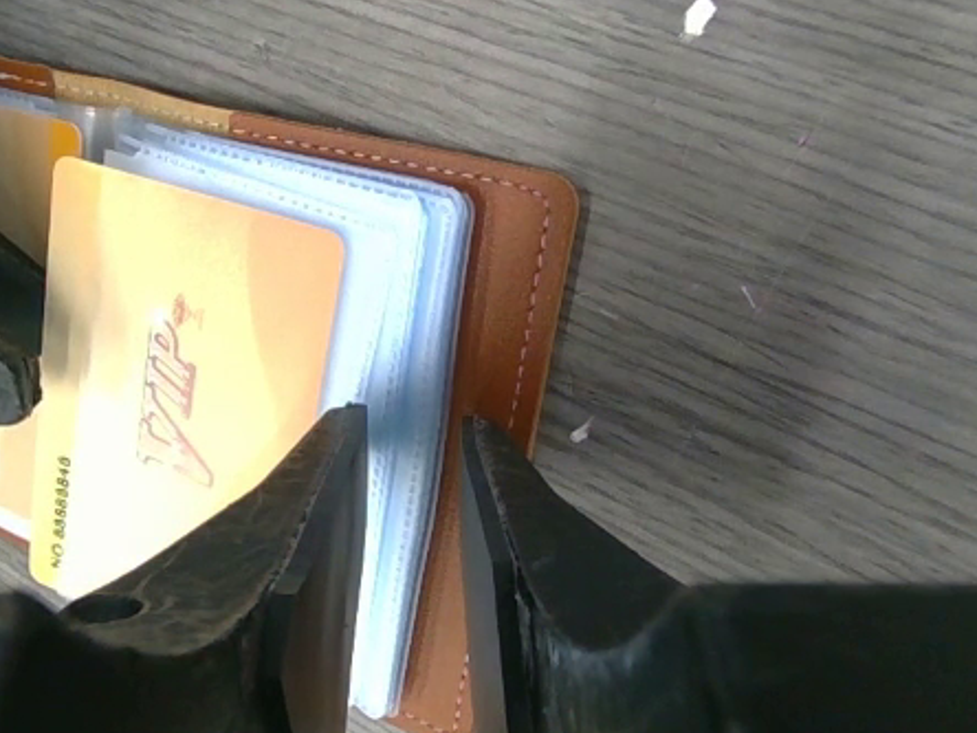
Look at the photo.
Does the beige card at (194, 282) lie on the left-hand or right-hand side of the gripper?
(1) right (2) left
2
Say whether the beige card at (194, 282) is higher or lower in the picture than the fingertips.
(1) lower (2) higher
2
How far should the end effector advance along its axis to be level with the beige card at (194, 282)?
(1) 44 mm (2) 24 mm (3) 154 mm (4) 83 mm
2
